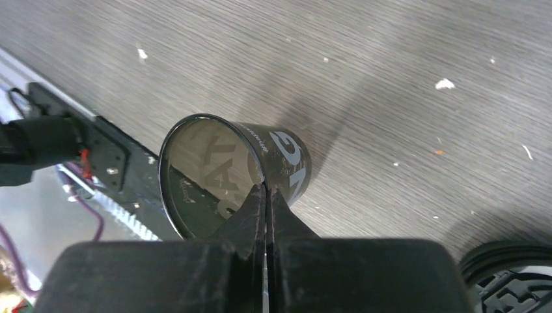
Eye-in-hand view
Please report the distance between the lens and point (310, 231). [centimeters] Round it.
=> Maybe 9 cm.
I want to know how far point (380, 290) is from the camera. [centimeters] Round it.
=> The camera is 3 cm from point (380, 290).
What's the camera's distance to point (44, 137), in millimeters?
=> It's about 327 mm away.
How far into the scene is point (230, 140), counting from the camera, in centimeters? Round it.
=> Somewhere near 20 cm.
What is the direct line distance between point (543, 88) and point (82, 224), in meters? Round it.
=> Around 0.57 m.
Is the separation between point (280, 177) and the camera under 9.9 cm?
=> Nope.
